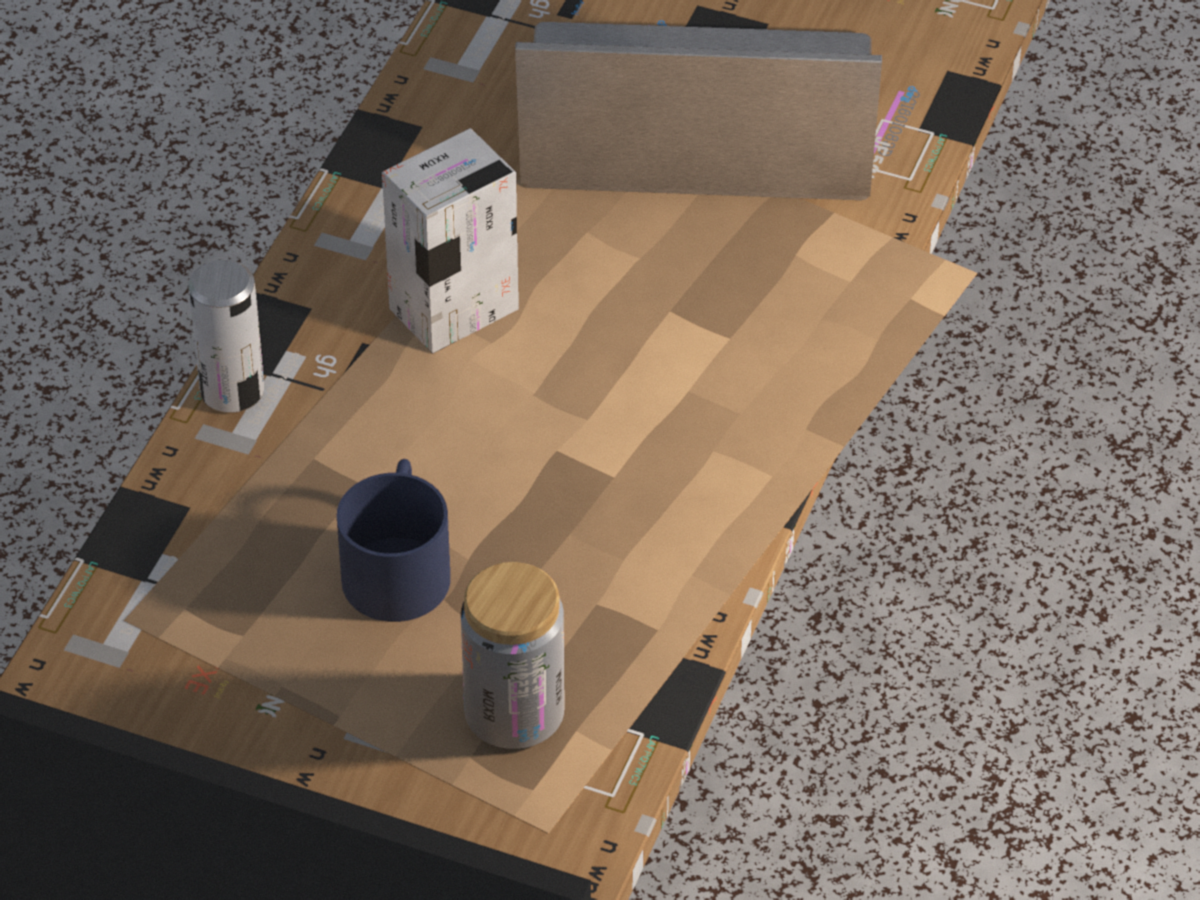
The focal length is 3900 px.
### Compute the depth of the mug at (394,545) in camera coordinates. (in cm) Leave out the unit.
312

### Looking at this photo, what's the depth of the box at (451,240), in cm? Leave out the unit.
318

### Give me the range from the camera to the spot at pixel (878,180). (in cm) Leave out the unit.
340

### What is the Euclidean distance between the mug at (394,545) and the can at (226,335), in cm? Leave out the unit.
22

